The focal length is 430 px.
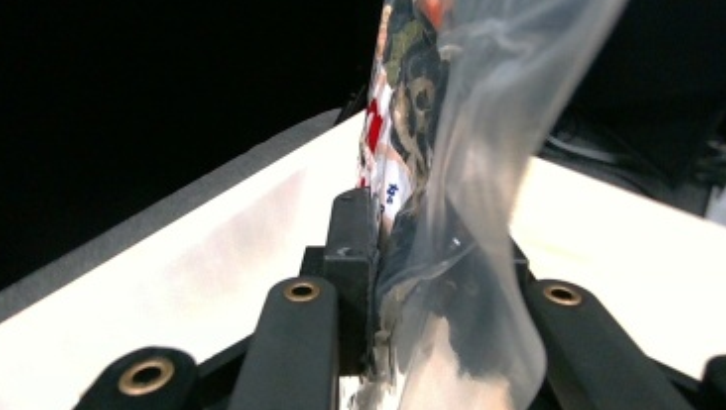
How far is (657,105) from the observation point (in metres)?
1.301

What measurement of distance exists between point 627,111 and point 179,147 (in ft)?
4.519

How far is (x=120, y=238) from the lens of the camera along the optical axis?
3.143ft

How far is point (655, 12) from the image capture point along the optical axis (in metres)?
1.245

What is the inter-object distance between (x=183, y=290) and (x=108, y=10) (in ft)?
2.501

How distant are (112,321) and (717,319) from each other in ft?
1.158

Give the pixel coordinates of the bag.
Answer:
[439,133]

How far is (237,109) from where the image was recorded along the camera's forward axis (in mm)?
1094

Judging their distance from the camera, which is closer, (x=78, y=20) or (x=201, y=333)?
(x=201, y=333)

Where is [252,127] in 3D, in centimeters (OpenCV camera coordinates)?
(-30.1, -21.2, 117.3)

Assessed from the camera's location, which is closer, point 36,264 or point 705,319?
point 705,319

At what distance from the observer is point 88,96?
2.604ft

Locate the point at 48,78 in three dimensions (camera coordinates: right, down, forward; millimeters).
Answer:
(-542, -219, 729)

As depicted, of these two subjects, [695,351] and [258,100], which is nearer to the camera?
[695,351]

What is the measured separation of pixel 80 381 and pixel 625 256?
34.8cm

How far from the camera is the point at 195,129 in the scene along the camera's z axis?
3.357ft

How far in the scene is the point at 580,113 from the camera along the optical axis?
162.2cm

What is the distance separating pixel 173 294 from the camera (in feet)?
0.674
